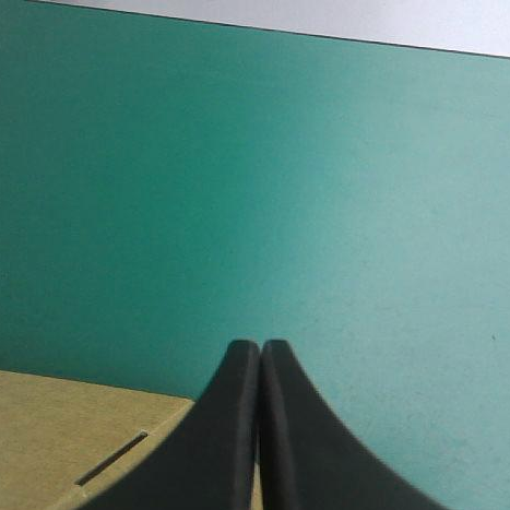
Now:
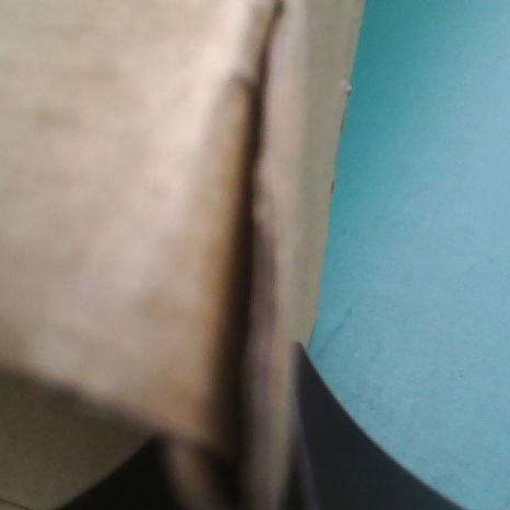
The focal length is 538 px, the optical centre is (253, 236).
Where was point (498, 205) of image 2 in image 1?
[314, 277]
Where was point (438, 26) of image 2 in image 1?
[265, 136]
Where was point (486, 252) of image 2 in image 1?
[309, 313]
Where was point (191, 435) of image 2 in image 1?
on the gripper
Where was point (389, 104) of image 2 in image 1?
[237, 211]
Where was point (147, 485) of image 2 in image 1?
on the gripper
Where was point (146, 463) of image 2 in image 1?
on the gripper
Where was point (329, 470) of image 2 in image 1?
on the gripper
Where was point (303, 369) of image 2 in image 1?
on the gripper
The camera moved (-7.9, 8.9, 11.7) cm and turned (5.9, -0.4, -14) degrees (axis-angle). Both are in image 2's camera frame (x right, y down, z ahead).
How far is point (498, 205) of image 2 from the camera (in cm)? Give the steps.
Match in image 1: (314, 277)
Lens distortion: small
Corrected for the turn = (314, 277) rotated by (-5.9, 0.4, 14) degrees = (300, 347)
Shift in x = 300 - 498 = -198 px
Pixels from centre = 300 - 253 = 47 px
Depth = (focal length · move right - pixels from centre · move ahead) / shift = (538 · (-7.9) - 47 · 11.7) / (-198) = (-4250.2 - 549.9) / (-198) = -4800.1 / (-198) = 24.2 cm
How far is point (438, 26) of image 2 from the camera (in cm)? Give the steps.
Match in image 1: (265, 136)
Lens distortion: small
Corrected for the turn = (265, 136) rotated by (-5.9, 0.4, 14) degrees = (285, 198)
Shift in y = 198 - 26 = 172 px
Pixels from centre = 198 - 236 = -38 px
Depth = (focal length · move down - pixels from centre · move ahead) / shift = (538 · 8.9 - (-38) · 11.7) / 172 = (4788.2 - (-444.6)) / 172 = 5232.8 / 172 = 30.4 cm
